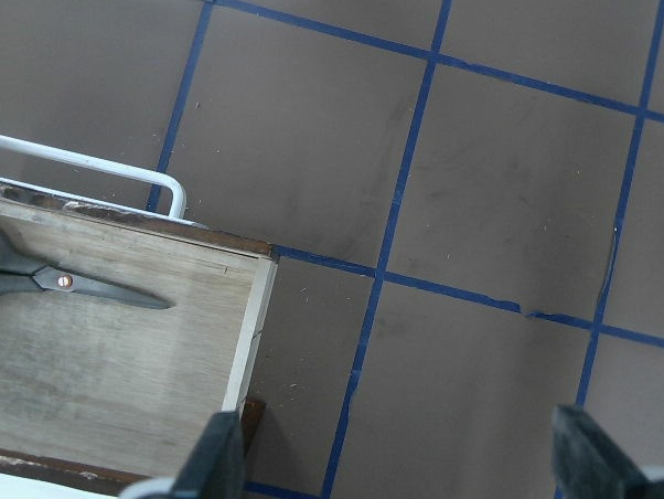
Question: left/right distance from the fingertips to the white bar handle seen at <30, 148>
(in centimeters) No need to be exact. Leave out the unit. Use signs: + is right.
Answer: -25

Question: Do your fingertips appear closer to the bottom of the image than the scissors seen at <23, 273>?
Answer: Yes

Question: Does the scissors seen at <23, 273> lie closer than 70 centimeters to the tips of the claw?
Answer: Yes

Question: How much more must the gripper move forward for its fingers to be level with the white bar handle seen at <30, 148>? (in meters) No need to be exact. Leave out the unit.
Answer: 0.22

